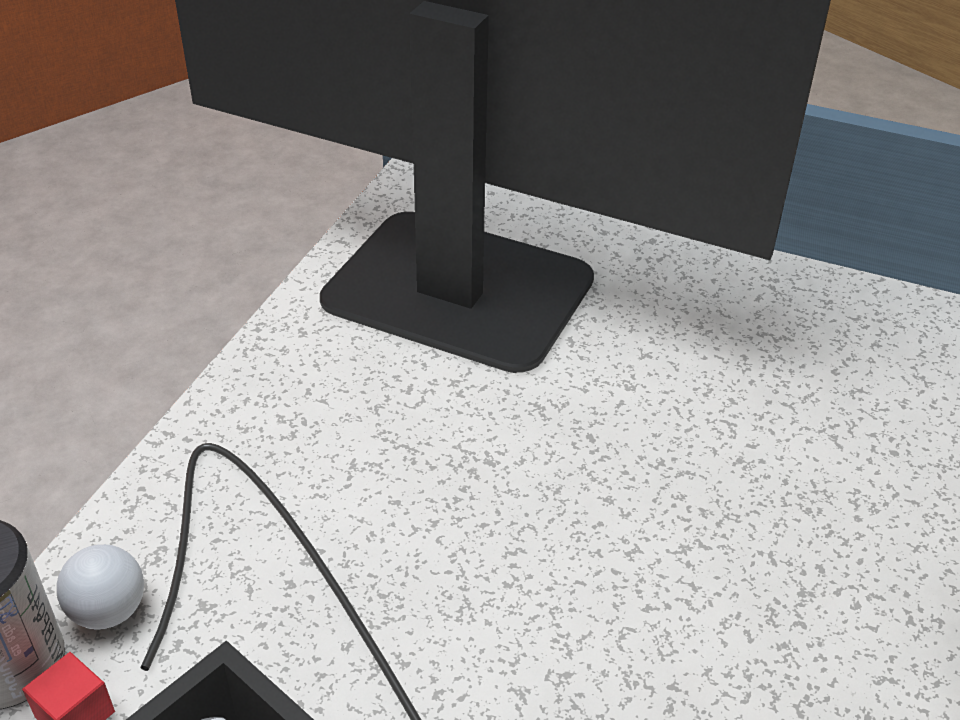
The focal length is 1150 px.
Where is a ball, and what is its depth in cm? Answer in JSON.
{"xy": [100, 586], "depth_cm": 75.7}
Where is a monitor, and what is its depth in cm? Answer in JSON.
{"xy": [525, 122], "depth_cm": 92.3}
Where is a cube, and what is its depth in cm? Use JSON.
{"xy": [69, 693], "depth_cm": 71.4}
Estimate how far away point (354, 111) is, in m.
0.993
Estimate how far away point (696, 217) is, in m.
0.908
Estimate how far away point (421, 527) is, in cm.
86.2
